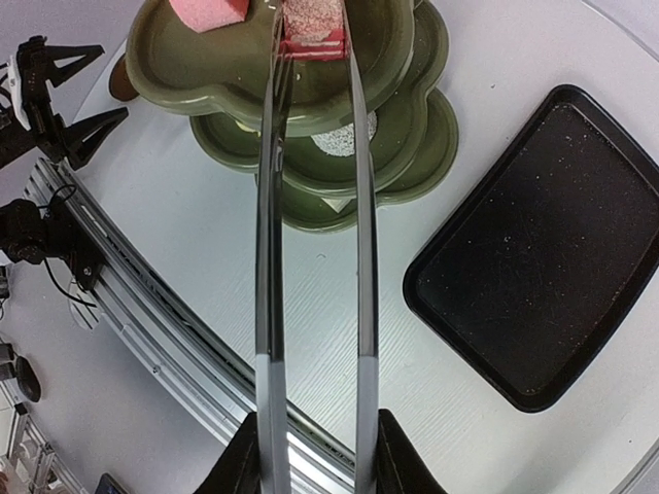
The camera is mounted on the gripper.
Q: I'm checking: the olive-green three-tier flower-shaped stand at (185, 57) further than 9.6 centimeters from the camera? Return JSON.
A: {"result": true}
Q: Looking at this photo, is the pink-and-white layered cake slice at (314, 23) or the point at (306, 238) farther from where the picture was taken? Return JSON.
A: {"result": "point at (306, 238)"}
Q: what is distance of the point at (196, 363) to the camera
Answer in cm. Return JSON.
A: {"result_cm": 44.2}
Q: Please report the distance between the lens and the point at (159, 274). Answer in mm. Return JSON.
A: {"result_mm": 473}
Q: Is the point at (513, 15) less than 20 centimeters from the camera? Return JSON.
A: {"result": false}
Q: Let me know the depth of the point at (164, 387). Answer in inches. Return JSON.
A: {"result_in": 17.9}
